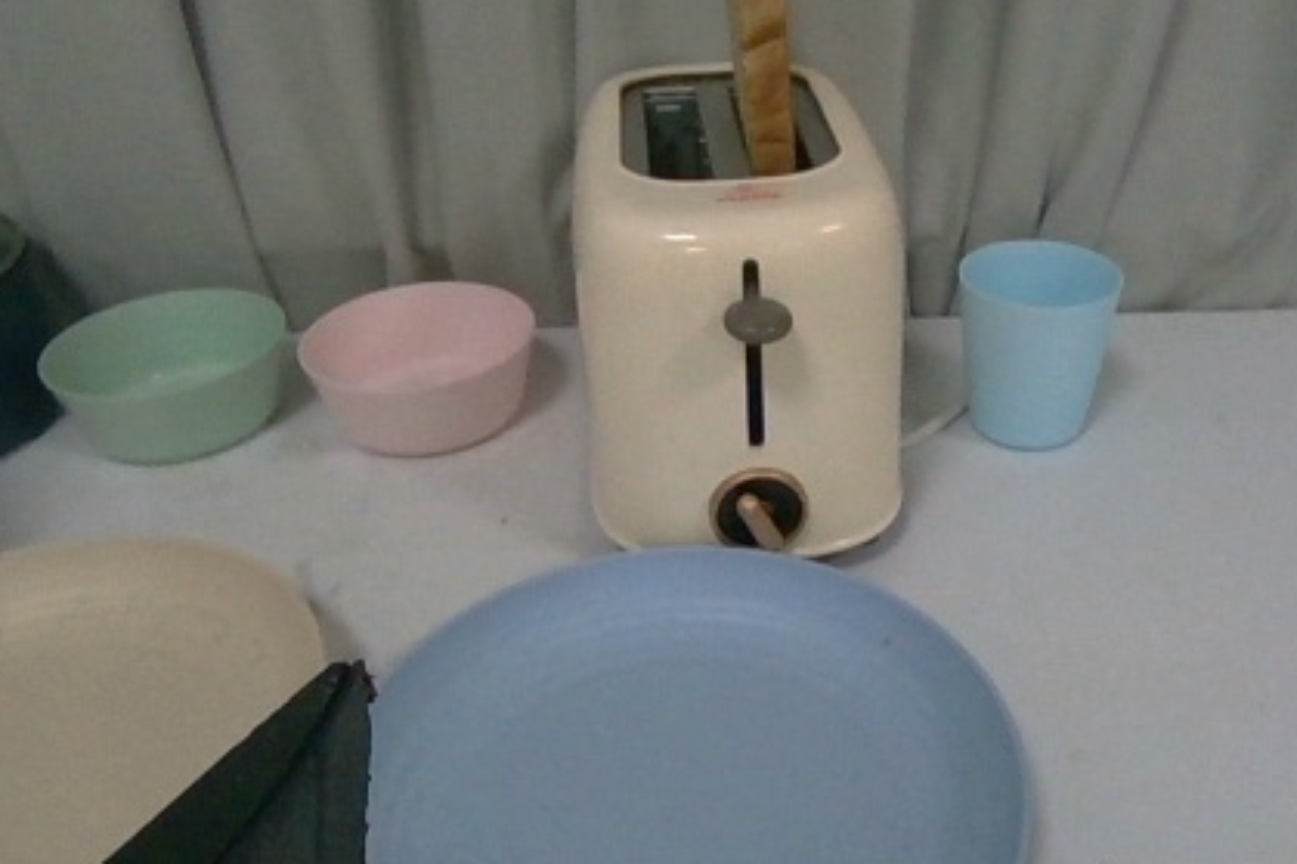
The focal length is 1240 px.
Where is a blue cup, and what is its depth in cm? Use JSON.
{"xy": [1044, 385], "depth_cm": 58.2}
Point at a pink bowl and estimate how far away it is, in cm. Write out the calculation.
Position in the image: (419, 401)
Endpoints: (304, 368), (527, 368)
Span in the image = 527 − 304 = 223 px
Actual span ≈ 11.1 cm
Distance = focal length × actual span ÷ span in the image = 1240 × 11.1 ÷ 223 = 61.7 cm
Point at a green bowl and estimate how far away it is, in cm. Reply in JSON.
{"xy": [162, 410], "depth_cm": 58.7}
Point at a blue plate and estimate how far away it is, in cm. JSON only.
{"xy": [701, 819], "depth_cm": 40.7}
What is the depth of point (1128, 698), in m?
0.46
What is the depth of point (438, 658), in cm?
45.2
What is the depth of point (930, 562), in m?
0.53
